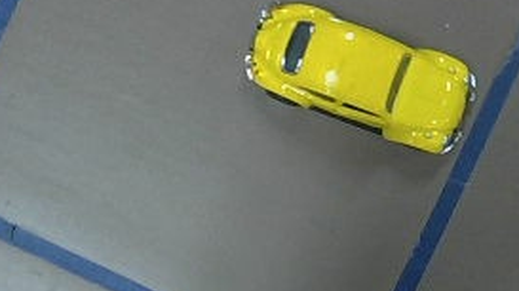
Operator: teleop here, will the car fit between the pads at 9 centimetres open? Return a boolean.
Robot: True
